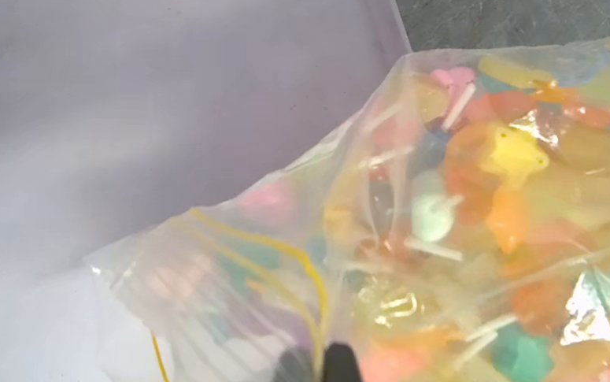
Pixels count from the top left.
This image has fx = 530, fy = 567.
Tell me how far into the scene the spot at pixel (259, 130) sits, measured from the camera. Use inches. 10.1 in
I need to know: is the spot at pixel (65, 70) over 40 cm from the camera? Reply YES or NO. NO
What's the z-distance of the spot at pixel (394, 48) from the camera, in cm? 28.1 cm
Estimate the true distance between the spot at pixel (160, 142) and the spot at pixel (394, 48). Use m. 0.132 m
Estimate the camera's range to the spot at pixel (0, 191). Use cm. 22.1 cm
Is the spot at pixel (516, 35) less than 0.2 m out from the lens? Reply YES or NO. NO
